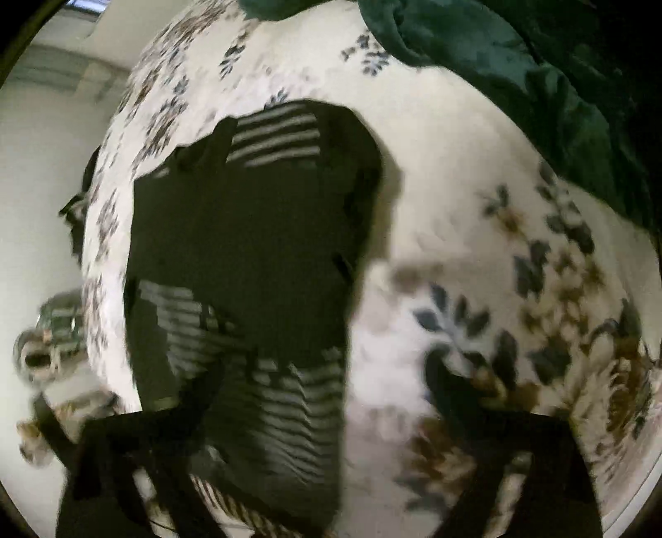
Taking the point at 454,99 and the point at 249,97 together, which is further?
the point at 249,97

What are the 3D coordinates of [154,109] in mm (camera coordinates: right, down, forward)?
(-456, -437, 425)

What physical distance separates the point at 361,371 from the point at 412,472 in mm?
142

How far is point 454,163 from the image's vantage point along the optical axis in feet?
0.62

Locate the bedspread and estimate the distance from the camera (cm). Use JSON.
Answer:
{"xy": [454, 198], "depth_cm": 19.5}

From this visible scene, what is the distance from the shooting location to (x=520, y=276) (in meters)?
0.18

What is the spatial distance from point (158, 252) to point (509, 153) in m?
0.49

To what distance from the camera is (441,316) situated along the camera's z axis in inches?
8.35

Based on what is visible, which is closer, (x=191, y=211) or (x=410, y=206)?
(x=410, y=206)

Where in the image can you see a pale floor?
(37,186)

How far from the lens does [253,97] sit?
275mm

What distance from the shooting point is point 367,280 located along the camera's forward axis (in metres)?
0.24

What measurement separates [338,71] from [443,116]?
0.14m

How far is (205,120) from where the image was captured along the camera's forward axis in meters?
0.32

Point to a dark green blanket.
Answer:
(516, 69)

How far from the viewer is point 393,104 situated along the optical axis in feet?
0.68

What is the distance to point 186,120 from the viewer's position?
1.128ft

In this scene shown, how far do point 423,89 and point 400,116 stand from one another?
43 millimetres

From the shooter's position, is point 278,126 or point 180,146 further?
point 180,146

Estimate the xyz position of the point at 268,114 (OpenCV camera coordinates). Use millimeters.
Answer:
(-77, -203, 259)
